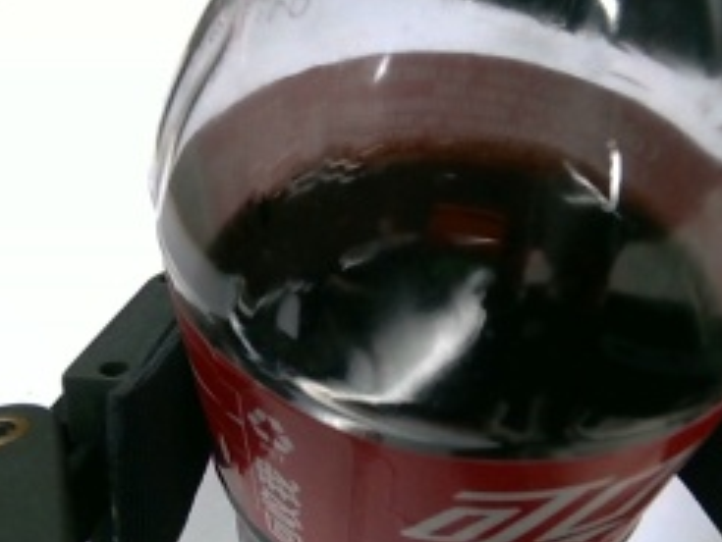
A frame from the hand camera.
Q: Give the pixel coordinates of the cola bottle. If it isn't there, say null.
A: [484, 328]
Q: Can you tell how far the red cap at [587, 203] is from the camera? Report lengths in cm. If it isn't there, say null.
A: null
